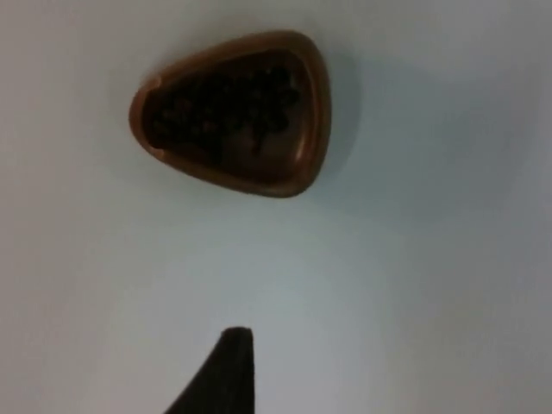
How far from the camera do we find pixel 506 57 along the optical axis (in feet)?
0.846

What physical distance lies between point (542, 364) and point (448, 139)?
13.2 centimetres

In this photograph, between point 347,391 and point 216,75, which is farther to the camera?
point 347,391

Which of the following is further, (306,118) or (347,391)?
(347,391)

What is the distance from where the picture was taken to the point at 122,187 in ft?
0.901

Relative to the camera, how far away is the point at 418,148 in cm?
26.7

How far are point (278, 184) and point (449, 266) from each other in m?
0.102

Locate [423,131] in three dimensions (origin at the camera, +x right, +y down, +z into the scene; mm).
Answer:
(75, -46, 265)

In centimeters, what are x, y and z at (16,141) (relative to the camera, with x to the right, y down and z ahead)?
(-13.2, -4.1, 27.2)

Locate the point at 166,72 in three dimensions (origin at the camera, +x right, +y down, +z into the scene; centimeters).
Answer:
(-5.0, -7.0, 24.6)

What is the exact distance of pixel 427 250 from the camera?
0.904ft

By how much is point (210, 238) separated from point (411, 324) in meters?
0.117

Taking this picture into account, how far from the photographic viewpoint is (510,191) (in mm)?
269

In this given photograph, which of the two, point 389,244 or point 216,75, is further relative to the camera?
point 389,244

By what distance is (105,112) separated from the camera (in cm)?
26.8

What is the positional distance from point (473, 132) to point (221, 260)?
144 millimetres

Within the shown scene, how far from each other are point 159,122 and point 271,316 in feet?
0.382

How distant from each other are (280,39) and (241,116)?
4.0 centimetres

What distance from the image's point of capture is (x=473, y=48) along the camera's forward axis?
0.258m

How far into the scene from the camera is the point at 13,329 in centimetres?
29.0

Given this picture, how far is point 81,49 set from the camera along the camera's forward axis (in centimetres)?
26.3
